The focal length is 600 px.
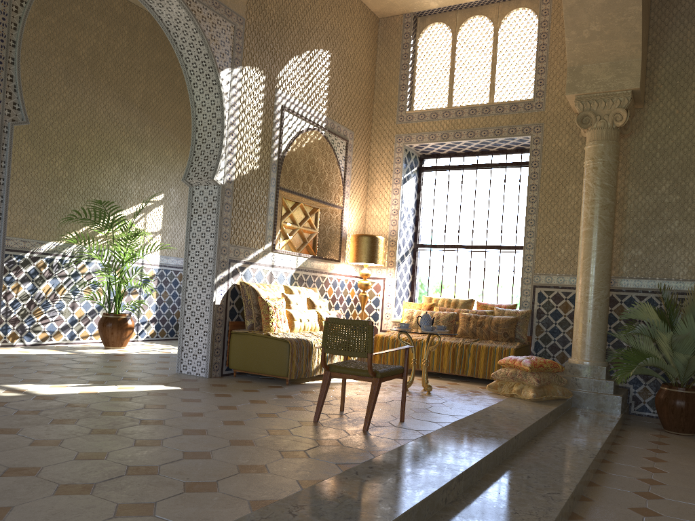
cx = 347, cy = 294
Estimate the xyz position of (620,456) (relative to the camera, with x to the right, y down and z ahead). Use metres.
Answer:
(3.54, 2.10, 7.79)

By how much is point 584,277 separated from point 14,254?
10.9 meters

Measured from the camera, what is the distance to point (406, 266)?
1410 cm

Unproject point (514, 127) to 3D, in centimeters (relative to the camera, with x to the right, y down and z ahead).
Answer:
(343, -342, 1237)

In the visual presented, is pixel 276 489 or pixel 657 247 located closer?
pixel 276 489

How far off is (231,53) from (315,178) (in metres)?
3.08

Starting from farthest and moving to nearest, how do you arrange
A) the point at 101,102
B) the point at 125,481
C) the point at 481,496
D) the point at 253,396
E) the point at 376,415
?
the point at 101,102 → the point at 253,396 → the point at 376,415 → the point at 481,496 → the point at 125,481

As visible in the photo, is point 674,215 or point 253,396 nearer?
point 253,396

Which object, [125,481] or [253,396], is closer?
[125,481]

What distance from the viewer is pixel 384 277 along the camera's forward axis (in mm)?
13696

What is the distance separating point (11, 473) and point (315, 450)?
248 centimetres

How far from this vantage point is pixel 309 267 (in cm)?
1201

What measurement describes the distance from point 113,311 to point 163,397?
23.6 ft

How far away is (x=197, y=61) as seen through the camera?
31.1 feet

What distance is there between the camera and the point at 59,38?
12515 millimetres

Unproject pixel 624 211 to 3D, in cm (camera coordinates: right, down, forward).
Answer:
(521, -155, 1131)

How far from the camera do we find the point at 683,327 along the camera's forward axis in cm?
938

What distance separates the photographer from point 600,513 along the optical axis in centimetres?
551

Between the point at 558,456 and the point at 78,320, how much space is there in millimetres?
10641

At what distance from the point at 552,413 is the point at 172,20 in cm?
818

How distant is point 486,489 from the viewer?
5.39m

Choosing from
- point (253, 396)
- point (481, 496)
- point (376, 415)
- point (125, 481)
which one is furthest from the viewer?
point (253, 396)

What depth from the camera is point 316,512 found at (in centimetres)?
402
